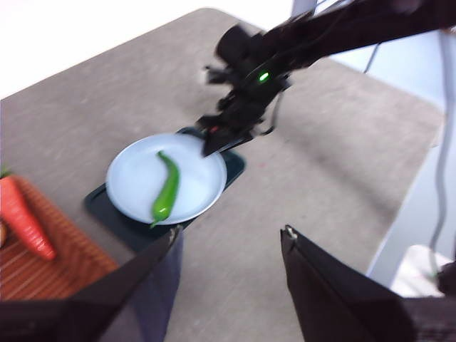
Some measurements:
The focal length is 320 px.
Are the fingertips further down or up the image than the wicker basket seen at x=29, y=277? In the image, the fingertips appear further up.
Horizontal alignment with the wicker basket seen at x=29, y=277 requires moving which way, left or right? From what I can see, left.
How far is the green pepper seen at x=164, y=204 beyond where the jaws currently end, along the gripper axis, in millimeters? Roughly 361 millimeters ahead of the tips.
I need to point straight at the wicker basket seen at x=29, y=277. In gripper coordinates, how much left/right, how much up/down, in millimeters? You'd move 284 millimeters to the left and 225 millimeters down.
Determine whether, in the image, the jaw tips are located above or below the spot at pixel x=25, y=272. The jaw tips appear above the spot at pixel x=25, y=272 in the image.
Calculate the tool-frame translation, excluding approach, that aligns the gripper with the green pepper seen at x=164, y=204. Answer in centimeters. The in-plane displacement from the gripper axis to the green pepper seen at x=164, y=204 amounts to 11.3 centimeters to the left and 16.4 centimeters down.
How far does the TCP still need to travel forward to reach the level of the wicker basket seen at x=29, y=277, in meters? Close to 0.257 meters.
